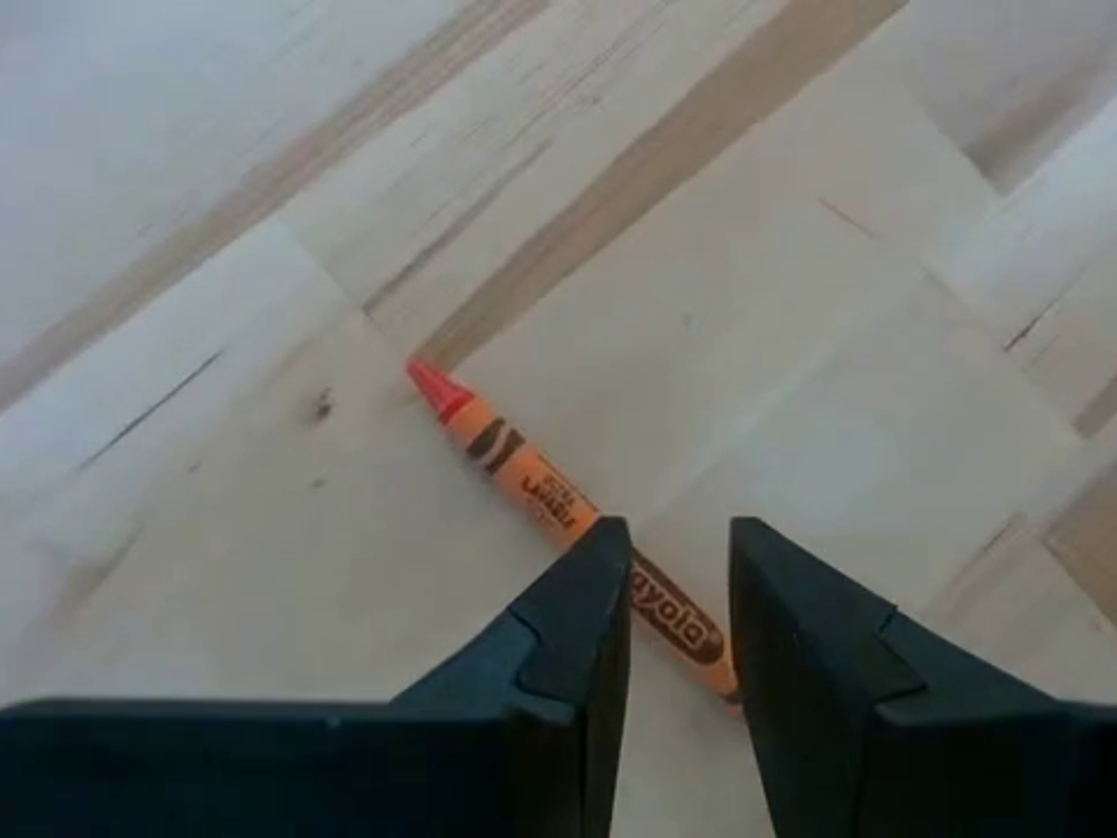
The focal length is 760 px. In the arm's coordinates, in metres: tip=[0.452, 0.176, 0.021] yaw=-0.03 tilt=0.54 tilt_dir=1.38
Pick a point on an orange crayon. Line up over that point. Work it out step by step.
Orange crayon: at (531, 476)
Where the gripper would land: (659, 559)
Gap right in the image ≈ -0.023 m
Gap up in the image ≈ 0.014 m
Image right, in the arm's axes = (cos(yaw), sin(yaw)) = (cos(-0.03), sin(-0.03)) = (1.000, -0.030)
Image up, in the arm's axes = (-sin(yaw), cos(yaw)) = (0.030, 1.000)
Move = gap right × image right + gap up × image up = -0.023 × (1.000, -0.030) + 0.014 × (0.030, 1.000) = (-0.023, 0.015) m
New position = tip + move = (0.452, 0.176) + (-0.023, 0.015) = (0.429, 0.191) m
Length of the move = √((-0.023)² + 0.015²) = 0.027 m
Lined up before moving (within 0.02 m)? 0.027 ≥ 0.02, so no
